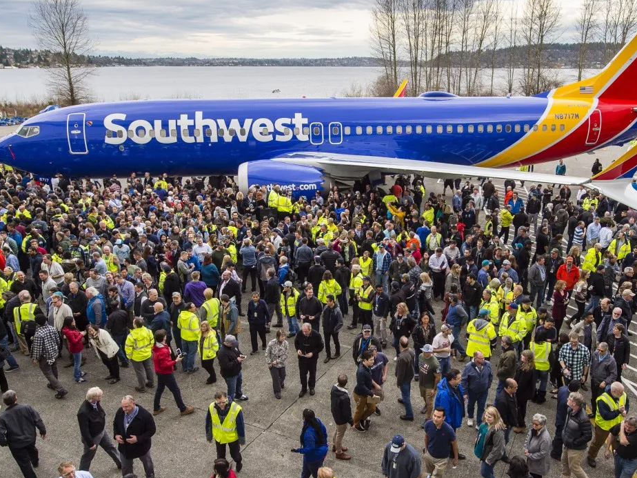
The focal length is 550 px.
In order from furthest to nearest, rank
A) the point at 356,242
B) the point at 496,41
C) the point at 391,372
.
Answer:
1. the point at 496,41
2. the point at 356,242
3. the point at 391,372

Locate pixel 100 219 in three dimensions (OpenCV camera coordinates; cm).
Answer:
(-609, -52, 1624)

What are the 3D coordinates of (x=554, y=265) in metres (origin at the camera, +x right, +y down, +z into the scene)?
(5.26, 0.58, 11.77)

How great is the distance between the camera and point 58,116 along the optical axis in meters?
20.3

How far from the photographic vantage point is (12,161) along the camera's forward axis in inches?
809

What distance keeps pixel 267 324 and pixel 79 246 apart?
5.88 metres

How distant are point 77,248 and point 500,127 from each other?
14.4m

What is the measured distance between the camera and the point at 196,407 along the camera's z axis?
9.39 m

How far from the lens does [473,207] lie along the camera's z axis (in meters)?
18.0

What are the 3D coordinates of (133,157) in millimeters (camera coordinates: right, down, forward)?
(-6490, -2855, 20373)

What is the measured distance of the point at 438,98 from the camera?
2096 cm

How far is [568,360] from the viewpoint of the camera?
8080 mm

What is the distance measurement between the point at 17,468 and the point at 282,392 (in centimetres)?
395

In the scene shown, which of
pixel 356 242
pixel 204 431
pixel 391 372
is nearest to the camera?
pixel 204 431

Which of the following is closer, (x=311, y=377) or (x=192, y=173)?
(x=311, y=377)

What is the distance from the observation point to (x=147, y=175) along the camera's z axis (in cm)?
2127

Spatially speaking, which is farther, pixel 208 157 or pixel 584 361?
pixel 208 157

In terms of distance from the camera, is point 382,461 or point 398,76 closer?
point 382,461

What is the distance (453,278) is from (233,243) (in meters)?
5.69

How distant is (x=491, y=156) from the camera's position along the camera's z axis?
66.6 feet

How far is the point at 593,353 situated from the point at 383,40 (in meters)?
46.9

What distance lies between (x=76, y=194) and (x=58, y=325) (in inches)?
398

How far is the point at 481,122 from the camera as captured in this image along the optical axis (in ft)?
64.6
